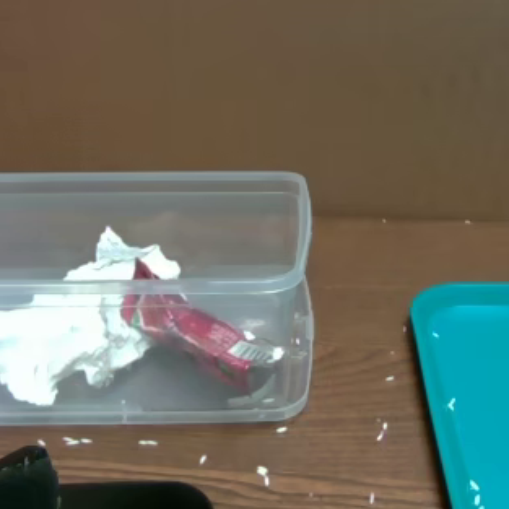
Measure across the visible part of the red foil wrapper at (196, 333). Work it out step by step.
Real span ≈ 9.9 cm
Edges: (127, 294), (271, 376)
Apparent span = sqrt((271 - 127)^2 + (376 - 294)^2) = 166 px
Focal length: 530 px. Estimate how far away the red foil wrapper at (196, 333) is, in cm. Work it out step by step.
Depth = focal length * real span / apparent span = 530 * 9.9 / 166 = 31.6 cm
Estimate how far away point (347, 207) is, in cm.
62.2
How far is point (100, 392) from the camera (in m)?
0.343
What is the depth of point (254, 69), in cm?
55.1
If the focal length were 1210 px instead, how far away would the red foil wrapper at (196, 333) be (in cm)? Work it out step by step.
Depth = focal length * real span / apparent span = 1210 * 9.9 / 166 = 72.2 cm
